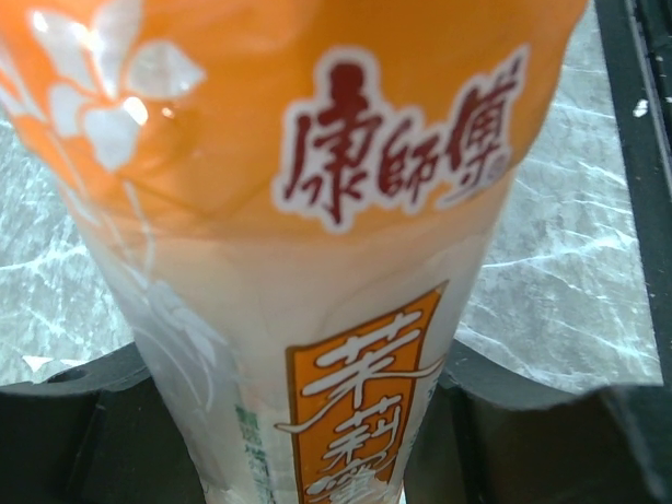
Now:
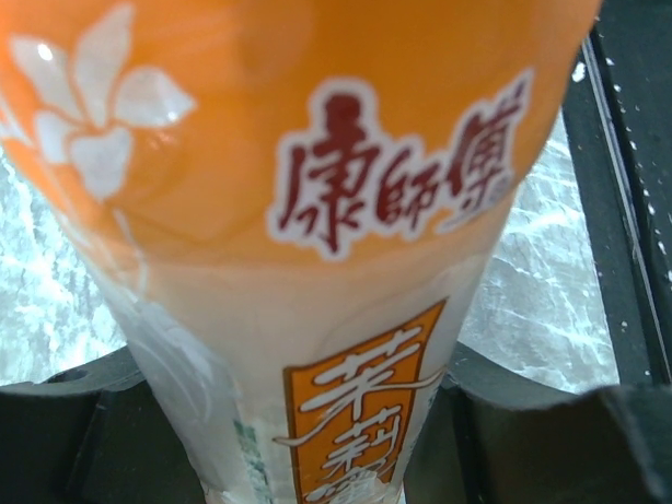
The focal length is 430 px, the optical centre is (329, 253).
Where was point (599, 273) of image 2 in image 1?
[650, 294]
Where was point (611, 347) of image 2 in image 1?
[658, 361]
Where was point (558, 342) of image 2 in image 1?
[606, 353]
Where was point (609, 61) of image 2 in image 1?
[670, 99]
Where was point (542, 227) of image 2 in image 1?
[595, 250]
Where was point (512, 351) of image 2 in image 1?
[562, 357]
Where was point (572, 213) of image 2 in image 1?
[626, 238]
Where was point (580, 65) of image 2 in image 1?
[641, 102]
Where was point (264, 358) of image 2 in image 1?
moved
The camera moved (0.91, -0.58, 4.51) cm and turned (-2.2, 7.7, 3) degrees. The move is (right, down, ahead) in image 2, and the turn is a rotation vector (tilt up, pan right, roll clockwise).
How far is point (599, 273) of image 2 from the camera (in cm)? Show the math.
In image 1: (650, 294)
Lens distortion: small
Without the rotation = (650, 294) rotated by (2.2, -7.7, -3) degrees = (568, 261)
Disparity in x = 568 - 599 = -31 px
Pixels from centre = 568 - 329 = 239 px
Depth = (focal length * move right - pixels from centre * move ahead) / disparity = (430 * 0.91 - 239 * 4.51) / (-31) = (391.3 - 1077.89) / (-31) = -686.59 / (-31) = 22.1 cm
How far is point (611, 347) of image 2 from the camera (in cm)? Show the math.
In image 1: (658, 361)
Lens distortion: small
Without the rotation = (658, 361) rotated by (2.2, -7.7, -3) degrees = (577, 321)
Disparity in x = 577 - 611 = -34 px
Pixels from centre = 577 - 329 = 248 px
Depth = (focal length * move right - pixels from centre * move ahead) / disparity = (430 * 0.91 - 248 * 4.51) / (-34) = (391.3 - 1118.48) / (-34) = -727.18 / (-34) = 21.4 cm
